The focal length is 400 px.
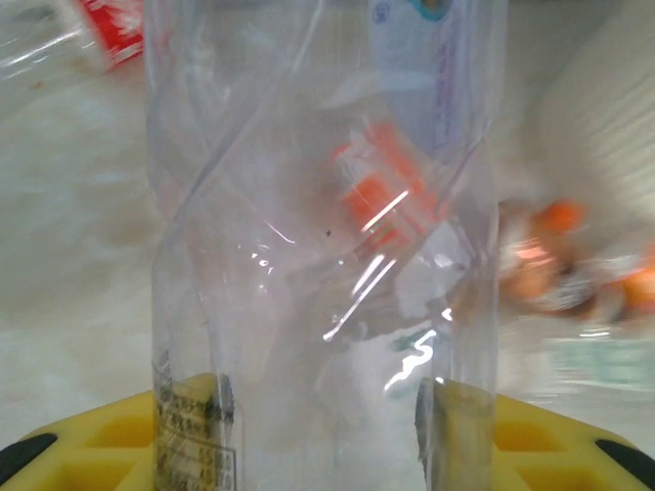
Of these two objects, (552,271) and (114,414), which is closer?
(114,414)

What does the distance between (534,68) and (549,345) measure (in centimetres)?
34.1

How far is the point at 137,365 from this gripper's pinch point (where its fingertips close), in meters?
0.20

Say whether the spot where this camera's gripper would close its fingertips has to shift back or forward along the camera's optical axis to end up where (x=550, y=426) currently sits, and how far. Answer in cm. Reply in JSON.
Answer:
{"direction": "back", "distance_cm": 2.5}

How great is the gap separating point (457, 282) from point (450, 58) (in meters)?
0.23

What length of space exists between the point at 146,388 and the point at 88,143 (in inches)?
7.22

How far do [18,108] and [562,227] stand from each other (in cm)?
42.5

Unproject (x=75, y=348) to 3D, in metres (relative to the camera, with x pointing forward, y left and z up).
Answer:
(0.245, 0.151, -0.061)

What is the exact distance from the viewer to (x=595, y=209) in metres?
0.34

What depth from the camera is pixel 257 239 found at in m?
0.29

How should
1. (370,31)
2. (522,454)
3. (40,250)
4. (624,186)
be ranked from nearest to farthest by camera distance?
(522,454)
(40,250)
(624,186)
(370,31)

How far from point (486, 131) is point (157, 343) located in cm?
34.5

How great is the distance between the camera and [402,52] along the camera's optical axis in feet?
1.27

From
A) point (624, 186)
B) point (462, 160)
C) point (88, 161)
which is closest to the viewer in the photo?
point (88, 161)

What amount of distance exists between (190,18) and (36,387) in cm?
31.5

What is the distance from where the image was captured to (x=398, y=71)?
38.5cm

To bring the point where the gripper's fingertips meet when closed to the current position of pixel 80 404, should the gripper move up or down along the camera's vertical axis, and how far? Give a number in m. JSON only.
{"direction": "down", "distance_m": 0.058}

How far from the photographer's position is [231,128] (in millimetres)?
326

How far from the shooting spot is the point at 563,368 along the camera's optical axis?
0.24 meters

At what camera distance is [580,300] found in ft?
0.93

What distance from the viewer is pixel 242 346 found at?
26.2 centimetres

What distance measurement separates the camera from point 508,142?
391 millimetres

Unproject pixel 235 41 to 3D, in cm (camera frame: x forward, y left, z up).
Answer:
(36.1, 7.7, 18.7)

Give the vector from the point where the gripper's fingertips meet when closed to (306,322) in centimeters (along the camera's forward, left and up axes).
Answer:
(17.9, 1.0, -1.6)

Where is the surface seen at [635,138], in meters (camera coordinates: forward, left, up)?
(0.291, -0.230, 0.081)

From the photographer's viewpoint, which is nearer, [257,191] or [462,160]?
[257,191]
